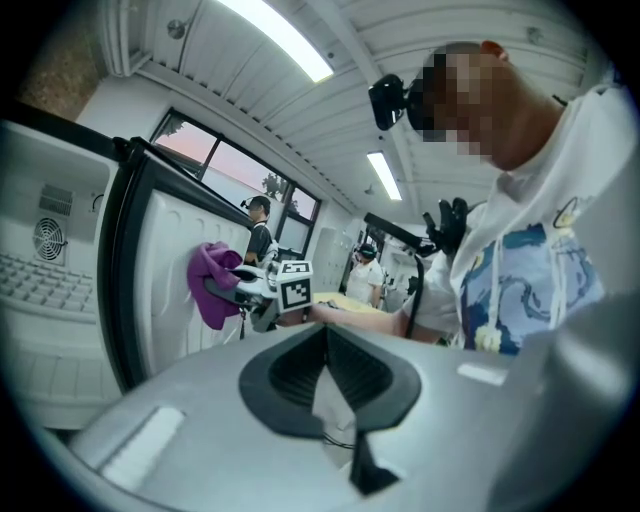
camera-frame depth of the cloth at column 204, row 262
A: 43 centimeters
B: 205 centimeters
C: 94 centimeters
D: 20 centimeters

D

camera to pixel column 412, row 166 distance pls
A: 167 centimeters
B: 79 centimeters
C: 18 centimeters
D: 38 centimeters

A

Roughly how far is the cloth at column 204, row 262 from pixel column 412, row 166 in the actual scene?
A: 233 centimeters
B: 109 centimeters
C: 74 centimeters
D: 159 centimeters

A

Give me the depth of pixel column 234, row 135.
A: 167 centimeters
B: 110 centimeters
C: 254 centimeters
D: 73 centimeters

A

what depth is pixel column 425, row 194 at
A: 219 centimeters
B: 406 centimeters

A

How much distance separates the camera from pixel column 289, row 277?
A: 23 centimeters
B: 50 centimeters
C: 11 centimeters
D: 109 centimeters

A

